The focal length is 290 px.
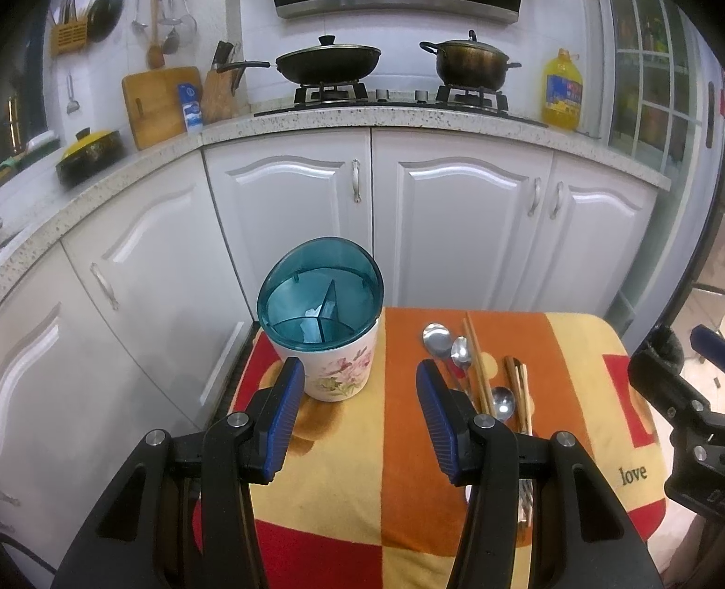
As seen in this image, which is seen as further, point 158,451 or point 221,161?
point 221,161

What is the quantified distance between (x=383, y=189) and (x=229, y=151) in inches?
16.15

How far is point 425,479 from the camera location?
238mm

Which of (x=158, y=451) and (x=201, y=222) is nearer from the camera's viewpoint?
(x=158, y=451)

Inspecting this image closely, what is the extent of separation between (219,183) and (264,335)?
52.6 centimetres

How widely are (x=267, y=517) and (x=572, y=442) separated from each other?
273 mm

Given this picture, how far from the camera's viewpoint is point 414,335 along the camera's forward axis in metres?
0.387

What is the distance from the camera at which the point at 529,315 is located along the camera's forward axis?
1.317ft

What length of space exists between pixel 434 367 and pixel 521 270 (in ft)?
2.560

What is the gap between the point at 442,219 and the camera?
68.8 centimetres

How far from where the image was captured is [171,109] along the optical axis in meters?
0.686

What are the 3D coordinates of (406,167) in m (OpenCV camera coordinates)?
(0.103, -0.295, 0.618)

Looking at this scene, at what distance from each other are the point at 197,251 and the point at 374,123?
55.0 cm

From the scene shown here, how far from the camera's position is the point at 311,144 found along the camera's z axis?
0.599 m

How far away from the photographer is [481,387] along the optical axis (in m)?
0.299

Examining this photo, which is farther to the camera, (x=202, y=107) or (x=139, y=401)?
(x=202, y=107)

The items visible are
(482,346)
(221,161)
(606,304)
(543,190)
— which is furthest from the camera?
(606,304)

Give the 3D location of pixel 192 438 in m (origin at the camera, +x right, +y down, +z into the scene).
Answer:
(-0.053, 0.045, 0.070)

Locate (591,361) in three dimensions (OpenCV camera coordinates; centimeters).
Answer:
(34.5, 9.8, 32.2)

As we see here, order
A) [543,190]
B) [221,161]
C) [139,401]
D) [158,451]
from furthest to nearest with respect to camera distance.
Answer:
[221,161], [543,190], [139,401], [158,451]

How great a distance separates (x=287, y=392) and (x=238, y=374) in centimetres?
90.3

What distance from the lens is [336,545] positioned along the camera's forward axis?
187 mm

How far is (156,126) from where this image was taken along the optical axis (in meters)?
0.648
